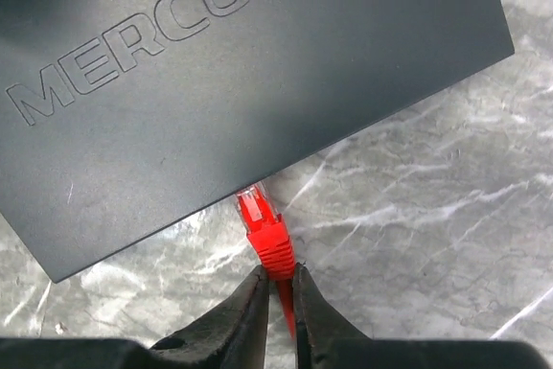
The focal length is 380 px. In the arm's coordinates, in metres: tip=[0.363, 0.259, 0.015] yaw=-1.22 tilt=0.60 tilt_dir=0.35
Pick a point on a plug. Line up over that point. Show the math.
Plug: pixel (268, 235)
Spot straight below the gripper: (280, 274)
Gap right in the picture ≈ -0.004 m
Gap up in the picture ≈ 0.019 m
Picture right, in the arm's axes = (cos(yaw), sin(yaw)) = (cos(-1.22), sin(-1.22)) = (0.344, -0.939)
Picture up, in the arm's axes = (-sin(yaw), cos(yaw)) = (0.939, 0.344)
Move = gap right × picture right + gap up × picture up = -0.004 × (0.344, -0.939) + 0.019 × (0.939, 0.344) = (0.016, 0.010) m
Goal = tip + move = (0.363, 0.259) + (0.016, 0.010) = (0.379, 0.269) m
Distance to move = √(0.016² + 0.010²) = 0.019 m
Lined up before the move (within 0.02 m)? 0.019 < 0.02, so yes
